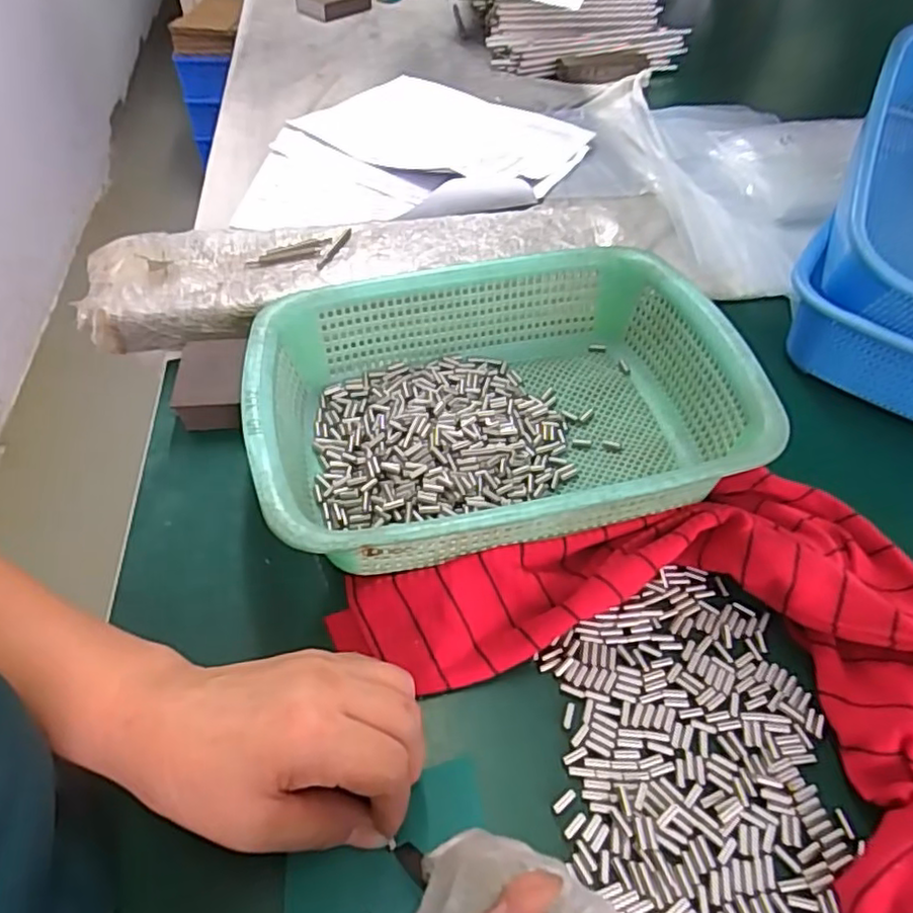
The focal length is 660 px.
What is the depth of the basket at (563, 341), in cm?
43.0
